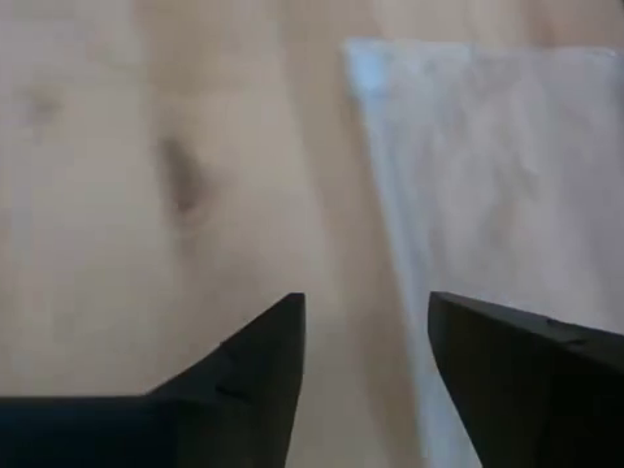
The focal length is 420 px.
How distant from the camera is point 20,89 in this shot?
12.3 centimetres

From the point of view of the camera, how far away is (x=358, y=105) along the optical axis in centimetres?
15.0

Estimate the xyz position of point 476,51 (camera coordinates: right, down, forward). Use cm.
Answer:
(6.8, -7.6, 17.2)

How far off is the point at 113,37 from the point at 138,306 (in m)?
0.085

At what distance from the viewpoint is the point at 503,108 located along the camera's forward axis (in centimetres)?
16.8

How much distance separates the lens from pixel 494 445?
0.077m

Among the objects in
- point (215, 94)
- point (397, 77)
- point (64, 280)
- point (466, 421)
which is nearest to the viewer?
point (466, 421)

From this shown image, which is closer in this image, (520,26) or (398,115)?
(398,115)

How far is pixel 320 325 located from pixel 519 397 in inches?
2.61

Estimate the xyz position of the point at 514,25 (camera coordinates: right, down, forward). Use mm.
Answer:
(89, -92, 182)

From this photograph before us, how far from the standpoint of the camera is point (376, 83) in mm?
155

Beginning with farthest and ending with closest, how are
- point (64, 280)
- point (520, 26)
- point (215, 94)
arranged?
point (520, 26) → point (215, 94) → point (64, 280)

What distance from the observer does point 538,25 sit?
186 millimetres

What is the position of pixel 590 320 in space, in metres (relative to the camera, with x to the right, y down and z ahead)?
(0.103, 0.032, 0.151)

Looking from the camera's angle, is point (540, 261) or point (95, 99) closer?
point (95, 99)

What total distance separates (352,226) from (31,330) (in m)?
0.094

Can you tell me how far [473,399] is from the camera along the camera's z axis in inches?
3.33

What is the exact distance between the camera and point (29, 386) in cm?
10.5

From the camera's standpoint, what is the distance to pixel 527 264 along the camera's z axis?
0.151 meters

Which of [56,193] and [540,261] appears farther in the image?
[540,261]

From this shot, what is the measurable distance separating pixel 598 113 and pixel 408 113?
3.74 inches

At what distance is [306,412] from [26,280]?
0.083 m

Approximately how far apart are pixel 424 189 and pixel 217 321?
83 millimetres
